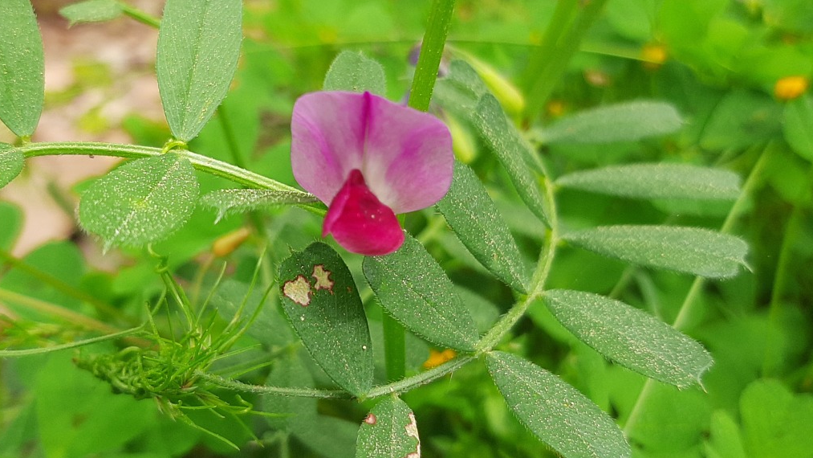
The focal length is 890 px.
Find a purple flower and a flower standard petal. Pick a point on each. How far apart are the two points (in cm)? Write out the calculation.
Purple flower: pixel (369, 165), depth ≈ 9.2 cm
Flower standard petal: pixel (406, 155), depth ≈ 8.9 cm
Offset across the image ≈ 0.4 cm
Depth offset = 9.2 − 8.9 = 0.3 cm
Distance = √(offset across the image² + depth offset²) = √(0.4² + 0.3²) = 0.5 cm
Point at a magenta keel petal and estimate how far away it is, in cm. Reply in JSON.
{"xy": [362, 220], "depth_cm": 8.9}
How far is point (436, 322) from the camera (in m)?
0.098
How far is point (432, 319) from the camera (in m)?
0.098
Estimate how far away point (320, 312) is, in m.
0.095
